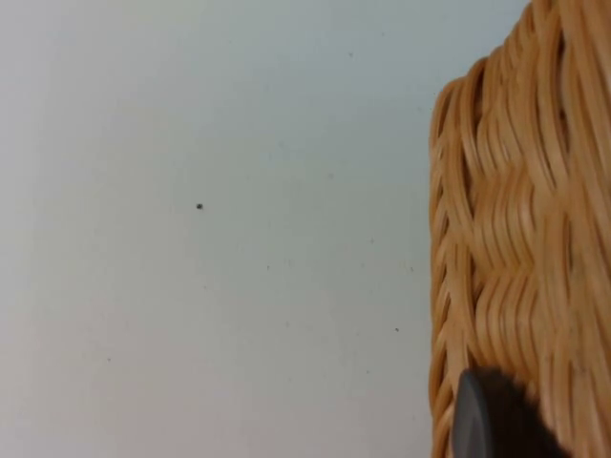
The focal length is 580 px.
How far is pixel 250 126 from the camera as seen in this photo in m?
0.271

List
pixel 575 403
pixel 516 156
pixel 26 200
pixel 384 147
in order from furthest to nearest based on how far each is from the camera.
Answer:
pixel 384 147
pixel 26 200
pixel 516 156
pixel 575 403

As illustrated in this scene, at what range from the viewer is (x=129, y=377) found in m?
0.228

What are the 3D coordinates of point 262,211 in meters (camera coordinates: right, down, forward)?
(-0.021, -0.013, 0.262)

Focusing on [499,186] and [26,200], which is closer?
[499,186]

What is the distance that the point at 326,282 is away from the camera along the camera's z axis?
0.264 meters

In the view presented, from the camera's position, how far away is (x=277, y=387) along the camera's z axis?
247 millimetres

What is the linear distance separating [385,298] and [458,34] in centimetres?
15.7

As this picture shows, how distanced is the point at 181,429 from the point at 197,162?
112 mm

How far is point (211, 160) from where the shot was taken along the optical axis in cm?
26.0

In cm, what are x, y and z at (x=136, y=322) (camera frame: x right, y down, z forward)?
(-6.8, 3.3, 23.4)

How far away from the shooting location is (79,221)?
23.6 centimetres

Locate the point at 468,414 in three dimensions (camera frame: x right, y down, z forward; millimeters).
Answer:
(30, 33, 110)

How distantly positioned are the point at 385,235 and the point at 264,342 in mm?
78

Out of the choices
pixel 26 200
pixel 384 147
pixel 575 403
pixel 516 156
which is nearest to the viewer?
pixel 575 403

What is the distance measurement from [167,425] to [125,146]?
4.55 inches

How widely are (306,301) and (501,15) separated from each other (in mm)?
208

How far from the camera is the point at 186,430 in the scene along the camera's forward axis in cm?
23.1

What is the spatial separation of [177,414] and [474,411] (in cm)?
15.5

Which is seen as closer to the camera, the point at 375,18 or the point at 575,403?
the point at 575,403

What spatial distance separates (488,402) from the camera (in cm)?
10.0

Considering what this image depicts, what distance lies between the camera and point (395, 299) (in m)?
0.274

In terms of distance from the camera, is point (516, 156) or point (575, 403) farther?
point (516, 156)
